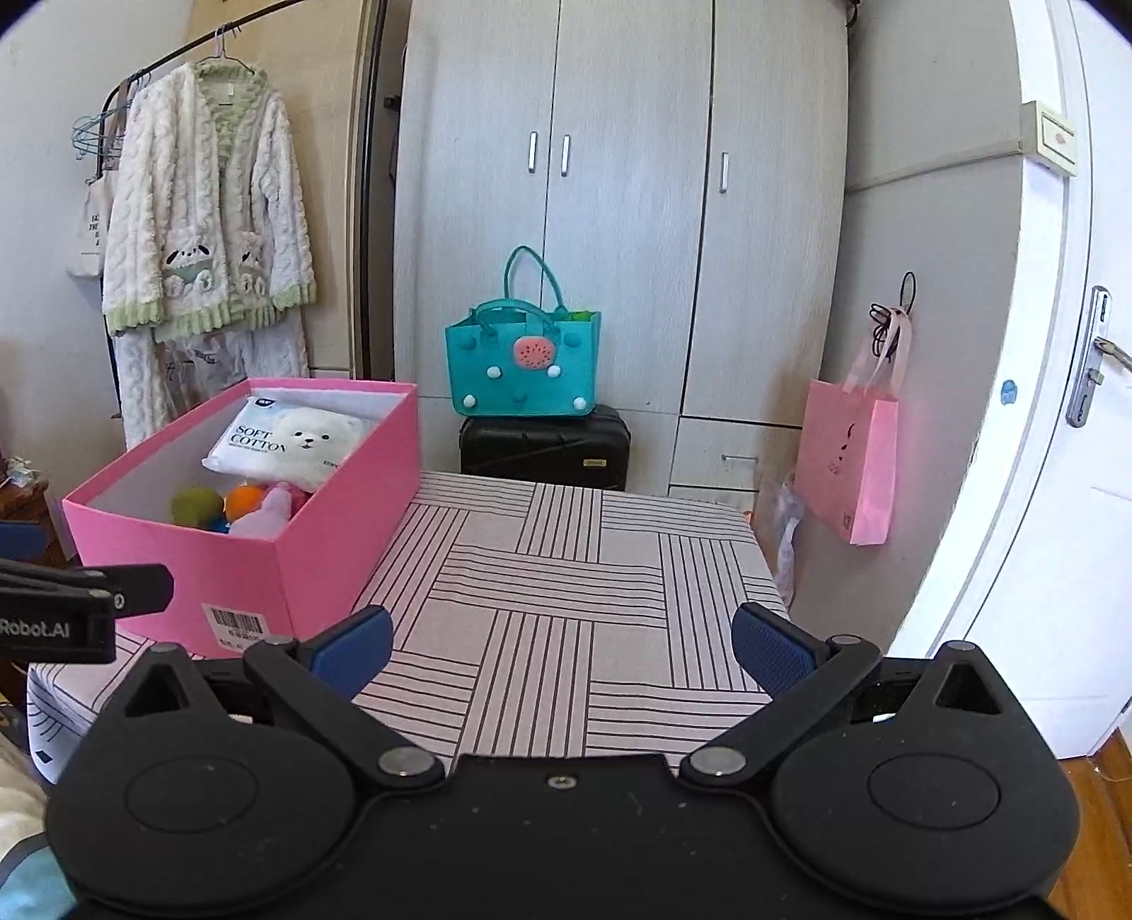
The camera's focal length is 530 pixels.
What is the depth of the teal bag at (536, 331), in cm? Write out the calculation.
Actual size: about 30.1 cm
Edge pixels: (445, 331), (599, 331)
Apparent size = 599 - 445 = 154 px
Distance from the camera = focal length * actual size / apparent size = 530 * 30.1 / 154 = 103.6 cm
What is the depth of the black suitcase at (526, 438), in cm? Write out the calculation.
Actual size: about 34.2 cm
Edge pixels: (461, 431), (629, 449)
Apparent size = sqrt((629 - 461)^2 + (449 - 431)^2) = 169 px
Distance from the camera = focal length * actual size / apparent size = 530 * 34.2 / 169 = 107.3 cm
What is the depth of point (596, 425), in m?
1.082
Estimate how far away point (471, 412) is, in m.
1.076
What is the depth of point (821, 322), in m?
1.111
